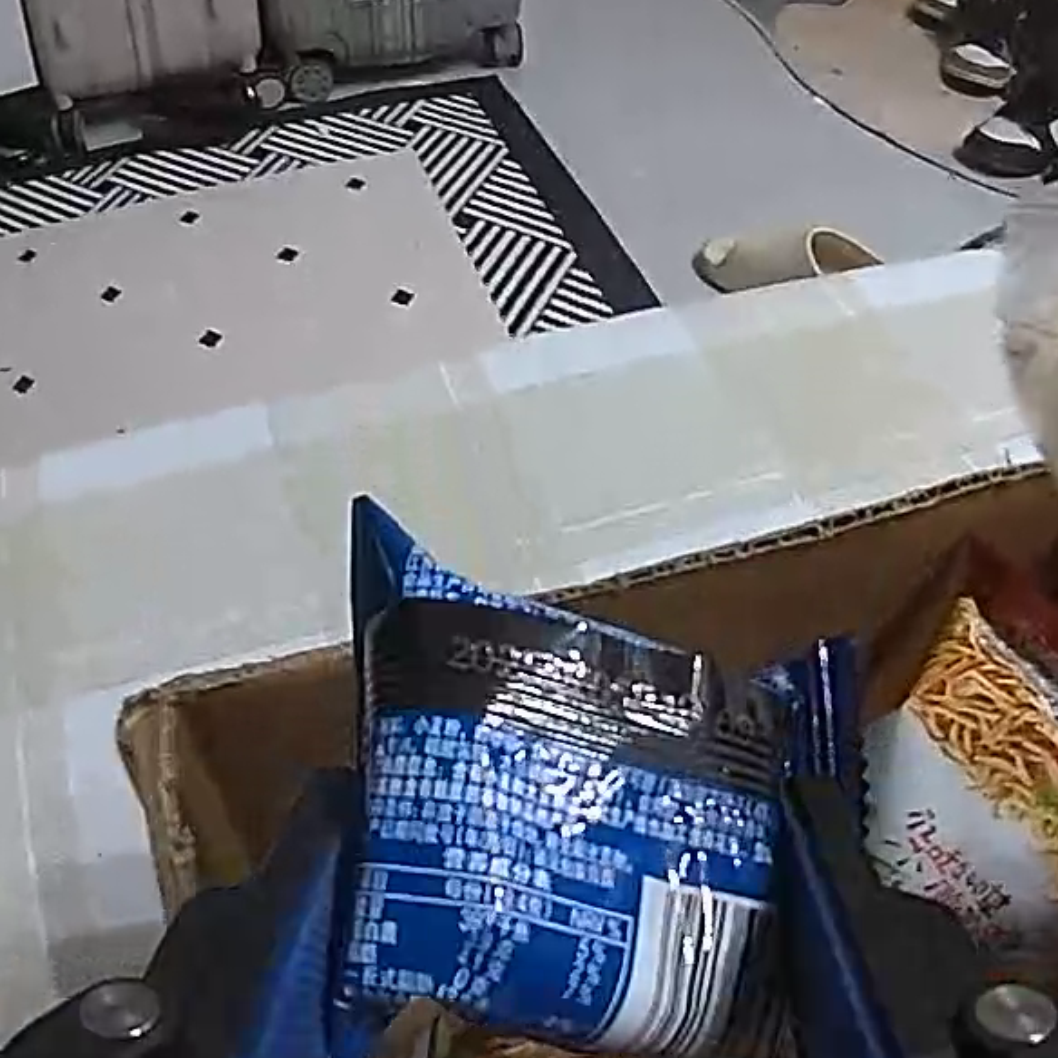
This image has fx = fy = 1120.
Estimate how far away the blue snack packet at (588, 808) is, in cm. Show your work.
Actual span ≈ 4.3 cm
Edge pixels: (364, 791), (782, 824)
Span in pixels = √((782 - 364)² + (824 - 791)²) = 419 px
Distance = focal length × actual span / span in pixels = 1120 × 4.3 / 419 = 11.5 cm
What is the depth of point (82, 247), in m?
1.317
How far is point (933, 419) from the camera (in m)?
0.443
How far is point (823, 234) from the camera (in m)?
1.407
